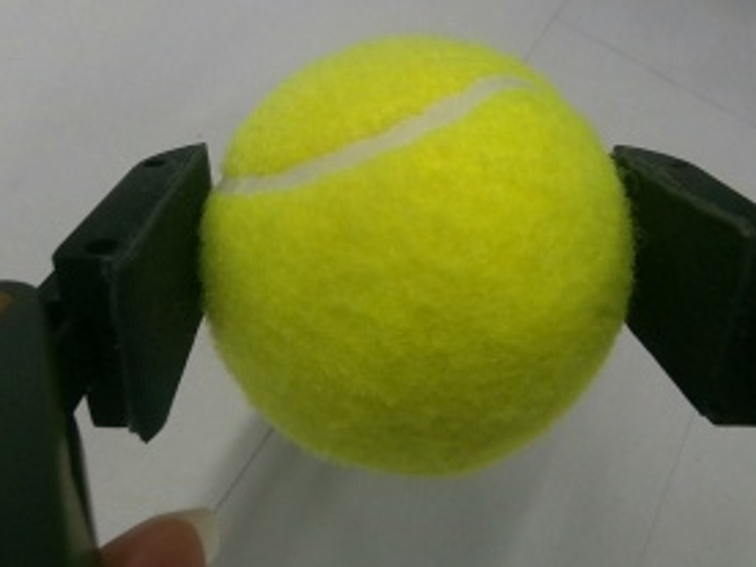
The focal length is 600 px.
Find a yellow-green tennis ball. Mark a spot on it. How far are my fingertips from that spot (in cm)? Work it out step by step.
Where the fingertips would meet: at (395, 212), depth ≈ 10.8 cm
Yellow-green tennis ball: at (414, 258), depth ≈ 6.1 cm
Ahead = object depth − fingertip depth = 6.1 − 10.8 = -4.7 cm
Right of the fingertips ≈ 0.0 cm
Down from the fingertips ≈ 0.7 cm
Total distance = √(ahead² + right² + down²) = √((-4.7)² + 0.0² + 0.7²) = 4.8 cm
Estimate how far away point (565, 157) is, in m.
0.07
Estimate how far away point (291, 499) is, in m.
0.14
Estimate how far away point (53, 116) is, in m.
0.18
